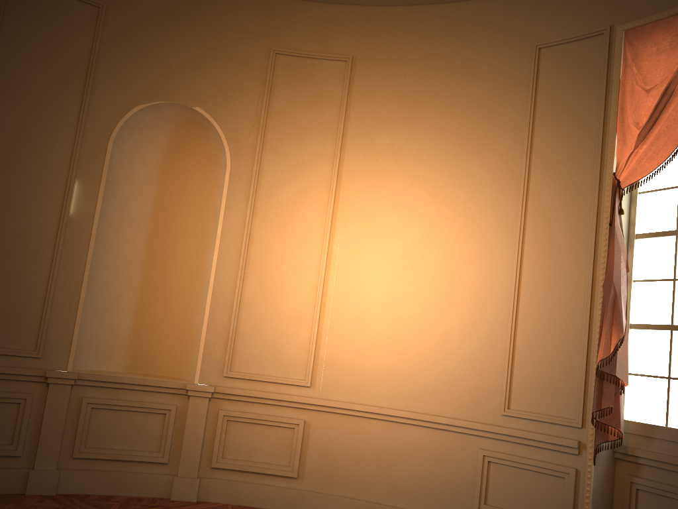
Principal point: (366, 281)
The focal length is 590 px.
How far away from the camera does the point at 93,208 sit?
180 inches

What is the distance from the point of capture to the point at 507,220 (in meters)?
4.41

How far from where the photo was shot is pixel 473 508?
415 cm

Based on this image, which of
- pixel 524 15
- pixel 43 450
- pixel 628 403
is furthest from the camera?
pixel 524 15

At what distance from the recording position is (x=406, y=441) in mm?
4472

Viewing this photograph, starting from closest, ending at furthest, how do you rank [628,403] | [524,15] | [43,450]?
[628,403] < [43,450] < [524,15]

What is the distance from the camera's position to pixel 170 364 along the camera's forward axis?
5032 mm

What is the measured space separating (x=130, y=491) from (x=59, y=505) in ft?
1.74

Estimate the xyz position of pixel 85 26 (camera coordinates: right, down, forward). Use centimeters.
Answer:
(-220, -200, 461)

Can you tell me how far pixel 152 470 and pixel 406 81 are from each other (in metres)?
3.74

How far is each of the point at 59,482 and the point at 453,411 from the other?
296cm

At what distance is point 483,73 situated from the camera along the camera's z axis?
470cm

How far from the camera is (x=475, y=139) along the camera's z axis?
464 cm

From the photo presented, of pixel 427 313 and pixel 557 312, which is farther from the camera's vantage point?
pixel 427 313

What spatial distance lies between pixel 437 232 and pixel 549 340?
1.21 m

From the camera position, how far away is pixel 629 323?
397cm

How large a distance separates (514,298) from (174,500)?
2995 millimetres

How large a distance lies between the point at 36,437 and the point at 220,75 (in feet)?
10.5

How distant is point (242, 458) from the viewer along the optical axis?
183 inches

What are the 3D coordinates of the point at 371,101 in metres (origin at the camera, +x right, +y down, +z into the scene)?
(0.05, -1.53, 4.97)

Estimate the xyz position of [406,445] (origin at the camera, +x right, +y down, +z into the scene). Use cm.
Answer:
(31, 125, 446)

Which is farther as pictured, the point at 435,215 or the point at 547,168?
the point at 435,215

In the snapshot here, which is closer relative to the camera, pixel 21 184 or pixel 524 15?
pixel 21 184
